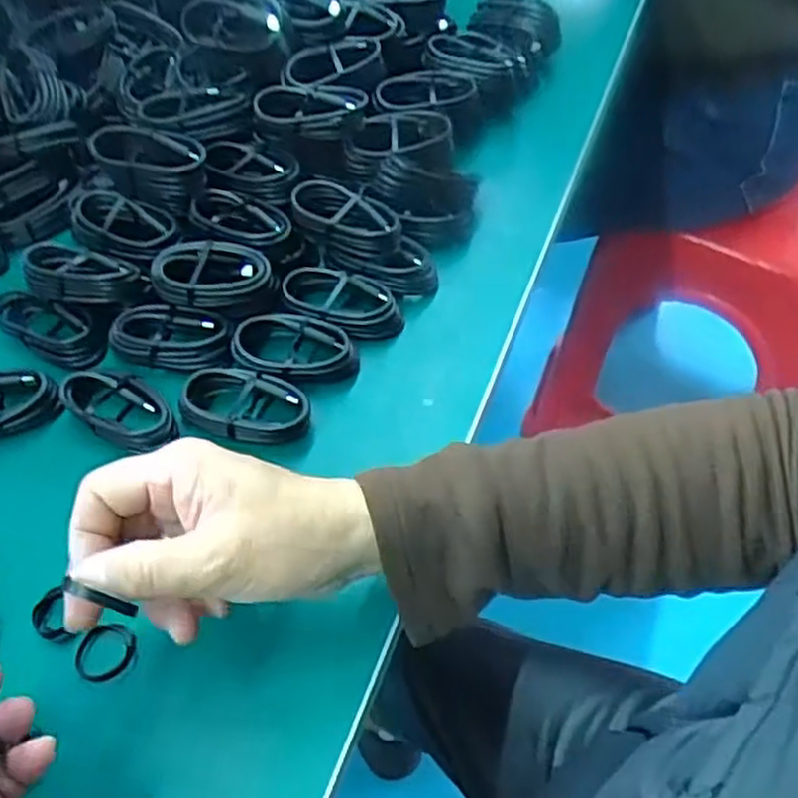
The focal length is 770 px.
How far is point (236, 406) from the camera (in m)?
0.415
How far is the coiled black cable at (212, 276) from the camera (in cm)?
45.4
